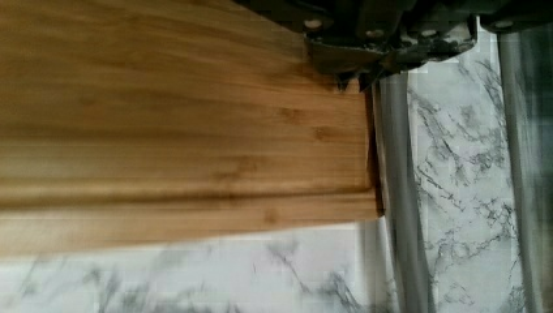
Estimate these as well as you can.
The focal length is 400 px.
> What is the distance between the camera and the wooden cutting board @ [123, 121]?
Its depth is about 14.6cm.
